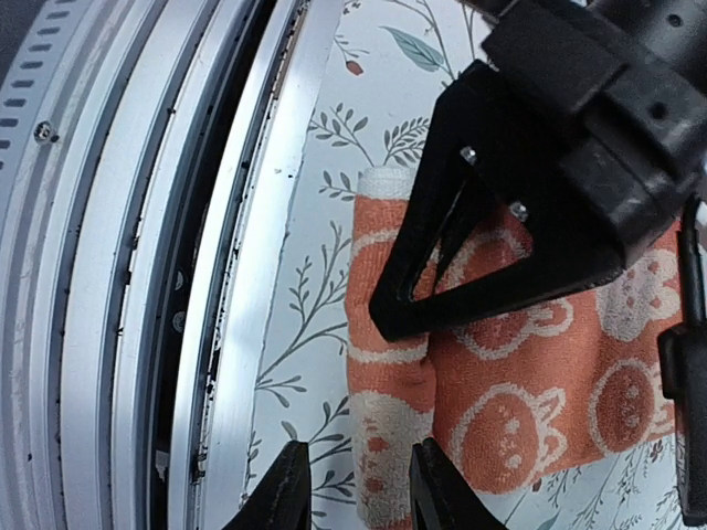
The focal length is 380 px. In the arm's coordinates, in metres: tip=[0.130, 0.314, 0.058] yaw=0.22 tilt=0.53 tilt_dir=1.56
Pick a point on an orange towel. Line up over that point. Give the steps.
Orange towel: pixel (538, 391)
Where the gripper would land: (349, 422)
Error right in the picture ≈ 0.076 m
Error up in the picture ≈ 0.001 m
Picture right, in the arm's axes = (cos(yaw), sin(yaw)) = (cos(0.22), sin(0.22)) = (0.976, 0.218)
Picture up, in the arm's axes = (-sin(yaw), cos(yaw)) = (-0.218, 0.976)
Move = error right × picture right + error up × picture up = 0.076 × (0.976, 0.218) + 0.001 × (-0.218, 0.976) = (0.074, 0.018) m
New position = tip + move = (0.130, 0.314) + (0.074, 0.018) = (0.204, 0.332) m
Length of the move = √(0.074² + 0.018²) = 0.076 m
Lined up to begin with (within 0.02 m)? 0.076 ≥ 0.02, so no
